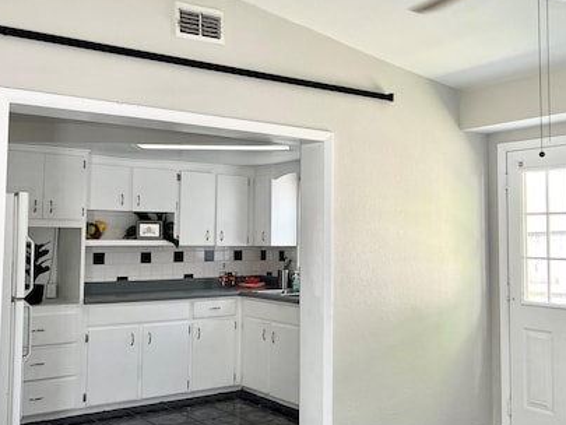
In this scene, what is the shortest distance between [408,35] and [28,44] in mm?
2100

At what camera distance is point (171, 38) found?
3.39 meters

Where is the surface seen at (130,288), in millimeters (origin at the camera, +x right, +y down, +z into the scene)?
(-1417, 706, 6183)

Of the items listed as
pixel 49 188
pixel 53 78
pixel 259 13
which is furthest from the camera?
pixel 49 188

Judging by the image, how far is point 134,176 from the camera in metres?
5.95

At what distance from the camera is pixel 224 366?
19.4ft

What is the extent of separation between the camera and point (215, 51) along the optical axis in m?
3.54

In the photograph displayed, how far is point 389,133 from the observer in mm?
4271

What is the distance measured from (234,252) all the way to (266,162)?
1.06 m

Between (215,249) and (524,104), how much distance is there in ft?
11.6

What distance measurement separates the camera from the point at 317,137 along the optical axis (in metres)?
3.93

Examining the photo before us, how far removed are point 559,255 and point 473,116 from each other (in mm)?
1124

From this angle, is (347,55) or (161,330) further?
(161,330)

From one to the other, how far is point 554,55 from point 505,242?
1446 mm

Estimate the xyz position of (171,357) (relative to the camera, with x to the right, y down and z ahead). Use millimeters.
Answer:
(-944, 1222, 5634)

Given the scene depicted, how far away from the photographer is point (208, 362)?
5836 millimetres

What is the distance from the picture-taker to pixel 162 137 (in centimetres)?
520

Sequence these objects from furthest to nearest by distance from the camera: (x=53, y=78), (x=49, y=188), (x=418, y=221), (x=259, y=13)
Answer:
(x=49, y=188)
(x=418, y=221)
(x=259, y=13)
(x=53, y=78)

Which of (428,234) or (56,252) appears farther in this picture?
(56,252)

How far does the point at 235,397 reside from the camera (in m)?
5.94

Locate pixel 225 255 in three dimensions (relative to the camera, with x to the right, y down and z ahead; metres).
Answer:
(-0.59, 0.44, 6.81)

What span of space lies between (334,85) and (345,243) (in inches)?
38.4

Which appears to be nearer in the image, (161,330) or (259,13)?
(259,13)
